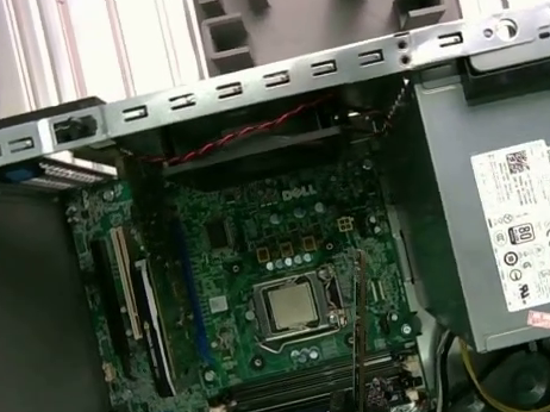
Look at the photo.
From the camera's view, does putting your hand on the right side of the grey power supply and pushing move the grey power supply toward the CPU socket? Format: JSON -> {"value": "yes"}
Which way, left or right in the camera view, would the grey power supply need to slide to close the horizontal gap with the CPU socket? Format: JSON -> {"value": "left"}
